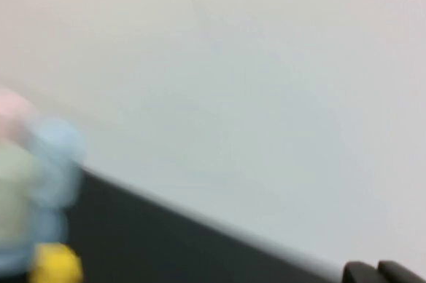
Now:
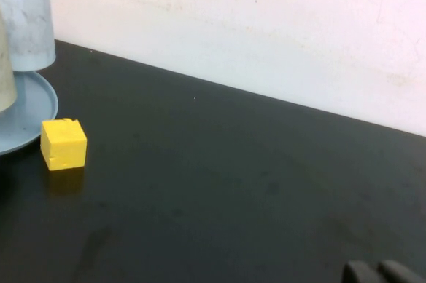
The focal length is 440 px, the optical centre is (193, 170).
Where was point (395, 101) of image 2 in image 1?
hidden
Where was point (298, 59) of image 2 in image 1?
[270, 226]
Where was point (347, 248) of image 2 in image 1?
out of view
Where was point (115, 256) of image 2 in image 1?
out of view
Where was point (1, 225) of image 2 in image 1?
out of view
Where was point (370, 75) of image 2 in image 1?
[330, 251]
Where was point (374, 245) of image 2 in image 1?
out of view
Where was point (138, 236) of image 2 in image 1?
out of view
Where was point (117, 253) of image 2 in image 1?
out of view
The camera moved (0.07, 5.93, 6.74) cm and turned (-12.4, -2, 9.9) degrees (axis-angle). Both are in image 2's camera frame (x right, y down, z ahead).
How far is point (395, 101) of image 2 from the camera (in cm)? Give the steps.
In image 1: hidden, so can't triangulate
Depth by eye ≈ 55.0 cm
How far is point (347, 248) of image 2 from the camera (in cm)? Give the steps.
In image 1: out of view, so can't triangulate
Depth by eye ≈ 39.6 cm
